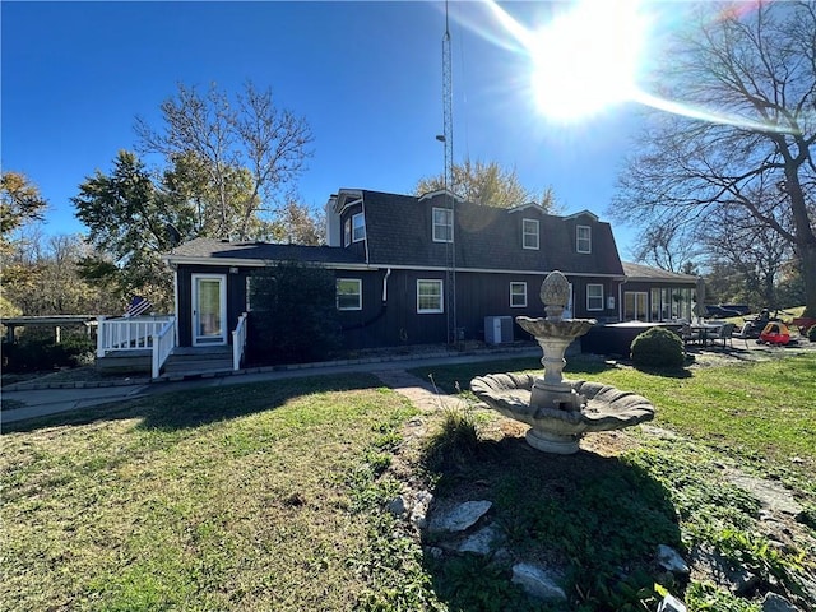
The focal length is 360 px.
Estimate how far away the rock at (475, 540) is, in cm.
256.2
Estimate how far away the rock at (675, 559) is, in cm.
229.3
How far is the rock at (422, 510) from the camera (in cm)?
295.1
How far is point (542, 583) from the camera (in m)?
2.213
